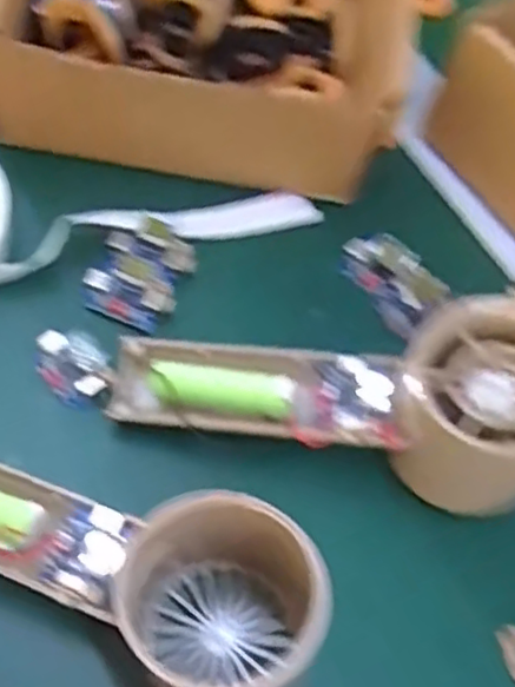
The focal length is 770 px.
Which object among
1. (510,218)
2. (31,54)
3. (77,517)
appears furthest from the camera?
(510,218)

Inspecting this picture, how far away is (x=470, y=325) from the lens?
275 millimetres

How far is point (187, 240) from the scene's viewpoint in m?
0.331

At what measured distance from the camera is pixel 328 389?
28.2 centimetres

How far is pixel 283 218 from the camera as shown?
35.3cm

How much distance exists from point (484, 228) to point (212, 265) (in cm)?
11.7

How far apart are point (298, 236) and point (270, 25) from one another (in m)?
0.104

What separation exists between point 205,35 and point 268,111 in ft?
0.212

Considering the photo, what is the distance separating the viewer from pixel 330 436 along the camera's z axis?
273mm

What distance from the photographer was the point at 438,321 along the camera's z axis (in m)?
0.274

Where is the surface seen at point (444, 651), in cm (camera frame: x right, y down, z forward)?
(6.5, 10.7, 26.5)

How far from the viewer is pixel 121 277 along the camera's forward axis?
12.26 inches

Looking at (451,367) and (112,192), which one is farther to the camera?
(112,192)

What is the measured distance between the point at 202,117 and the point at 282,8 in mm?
94

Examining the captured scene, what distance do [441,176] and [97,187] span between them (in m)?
0.146

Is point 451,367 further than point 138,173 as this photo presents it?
No

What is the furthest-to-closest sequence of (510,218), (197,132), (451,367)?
1. (510,218)
2. (197,132)
3. (451,367)

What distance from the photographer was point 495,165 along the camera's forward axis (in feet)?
1.193

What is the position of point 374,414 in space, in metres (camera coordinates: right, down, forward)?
(0.039, 0.025, 0.273)

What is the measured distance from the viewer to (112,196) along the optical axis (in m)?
0.336

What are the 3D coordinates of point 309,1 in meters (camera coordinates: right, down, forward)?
(0.022, -0.162, 0.410)

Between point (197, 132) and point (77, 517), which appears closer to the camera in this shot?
point (77, 517)

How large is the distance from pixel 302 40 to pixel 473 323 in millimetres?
179
